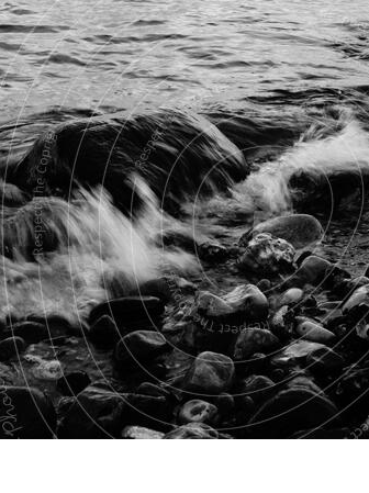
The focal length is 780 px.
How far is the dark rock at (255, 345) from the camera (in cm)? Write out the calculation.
Edge pixels: (232, 352), (279, 341)
Actual size ≈ 35.8 cm
Size in the image = √((279 - 232)² + (352 - 341)²) = 48 px
Depth = focal length × actual size / size in the image = 780 × 35.8 / 48 = 581.7 cm
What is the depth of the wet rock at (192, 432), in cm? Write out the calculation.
Edge pixels: (163, 435), (221, 435)
Actual size ≈ 35.4 cm
Size in the image = 221 - 163 = 58 px
Depth = focal length × actual size / size in the image = 780 × 35.4 / 58 = 476.1 cm
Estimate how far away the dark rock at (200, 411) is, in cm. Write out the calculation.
Edge pixels: (177, 412), (218, 413)
Actual size ≈ 26.8 cm
Size in the image = √((218 - 177)² + (413 - 412)²) = 41 px
Depth = focal length × actual size / size in the image = 780 × 26.8 / 41 = 509.9 cm
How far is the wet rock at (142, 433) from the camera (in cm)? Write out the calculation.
Edge pixels: (121, 433), (164, 434)
Actual size ≈ 27.1 cm
Size in the image = √((164 - 121)² + (434 - 433)²) = 43 px
Depth = focal length × actual size / size in the image = 780 × 27.1 / 43 = 491.6 cm
